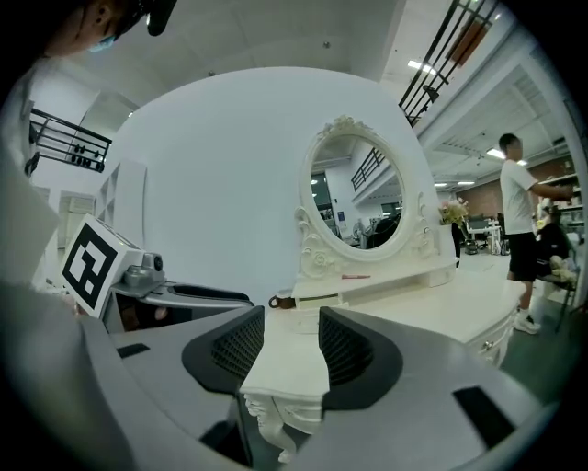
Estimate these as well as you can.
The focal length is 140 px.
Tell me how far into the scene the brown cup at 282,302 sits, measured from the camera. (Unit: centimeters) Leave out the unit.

55

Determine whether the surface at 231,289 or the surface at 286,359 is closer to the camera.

surface at 286,359

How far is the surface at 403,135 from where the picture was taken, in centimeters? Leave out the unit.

54

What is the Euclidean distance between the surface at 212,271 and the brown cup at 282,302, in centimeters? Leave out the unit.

41

